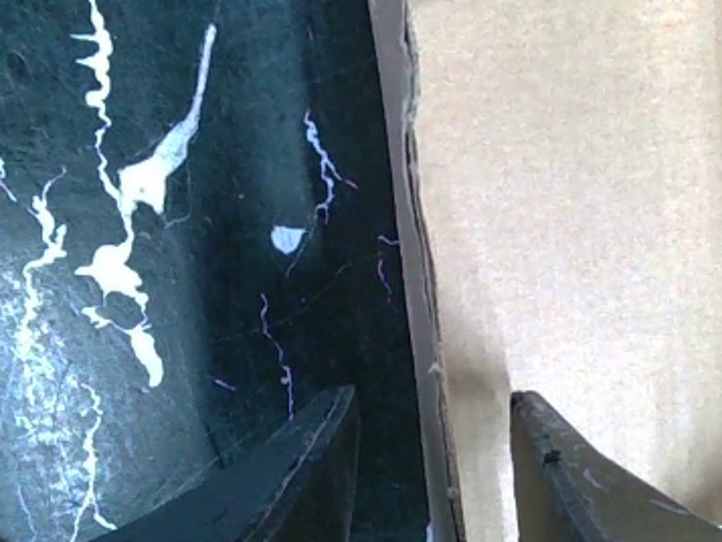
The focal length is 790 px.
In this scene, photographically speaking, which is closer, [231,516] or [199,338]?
[231,516]

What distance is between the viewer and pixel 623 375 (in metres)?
0.160

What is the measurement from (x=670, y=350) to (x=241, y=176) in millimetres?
94

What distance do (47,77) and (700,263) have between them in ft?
0.425

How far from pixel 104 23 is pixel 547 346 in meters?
0.101

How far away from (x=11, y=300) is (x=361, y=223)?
6.2 centimetres

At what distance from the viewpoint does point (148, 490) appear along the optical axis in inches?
5.85

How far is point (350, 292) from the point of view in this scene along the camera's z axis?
15.1 cm

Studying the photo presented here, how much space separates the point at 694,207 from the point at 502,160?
4.3cm

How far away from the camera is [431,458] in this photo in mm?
146

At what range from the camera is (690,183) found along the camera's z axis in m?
0.158

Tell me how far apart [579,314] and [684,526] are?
0.265ft

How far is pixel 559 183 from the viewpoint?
0.154 meters

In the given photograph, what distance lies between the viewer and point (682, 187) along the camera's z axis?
15.8cm

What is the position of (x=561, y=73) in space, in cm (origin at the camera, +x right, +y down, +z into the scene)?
(3.9, -3.8, 15.2)

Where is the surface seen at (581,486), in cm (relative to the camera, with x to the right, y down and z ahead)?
(2.7, 2.6, 9.3)

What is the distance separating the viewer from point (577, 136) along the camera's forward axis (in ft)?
0.505

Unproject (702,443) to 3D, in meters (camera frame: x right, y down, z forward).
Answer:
(0.075, 0.038, 0.164)

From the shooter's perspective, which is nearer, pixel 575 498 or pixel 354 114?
pixel 575 498

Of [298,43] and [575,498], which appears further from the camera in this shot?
[298,43]

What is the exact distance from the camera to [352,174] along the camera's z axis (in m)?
0.149
